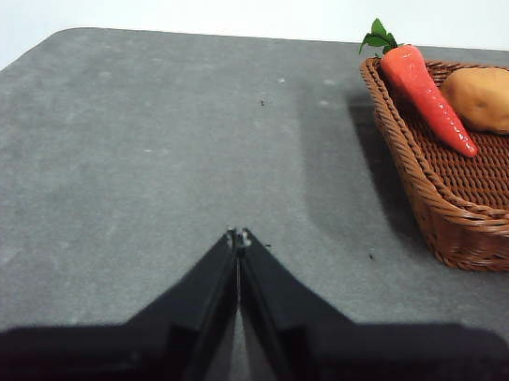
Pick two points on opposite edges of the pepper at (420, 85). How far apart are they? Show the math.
Real size: about 17.1 cm
Edge pixels: (372, 28), (477, 151)
Size in pixels = sqrt((477 - 372)^2 + (151 - 28)^2) = 162 px
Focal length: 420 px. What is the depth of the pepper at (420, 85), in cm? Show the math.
Distance from the camera = focal length * real size / size in pixels = 420 * 17.1 / 162 = 44.3 cm
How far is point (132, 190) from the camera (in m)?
0.352
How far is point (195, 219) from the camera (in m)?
0.325
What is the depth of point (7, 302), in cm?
25.3
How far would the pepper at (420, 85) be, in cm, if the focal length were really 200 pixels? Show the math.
Distance from the camera = focal length * real size / size in pixels = 200 * 17.1 / 162 = 21.1 cm
